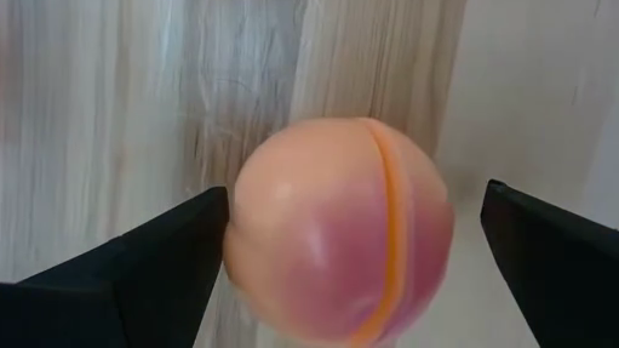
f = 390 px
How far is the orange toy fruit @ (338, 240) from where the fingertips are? 3.2 cm
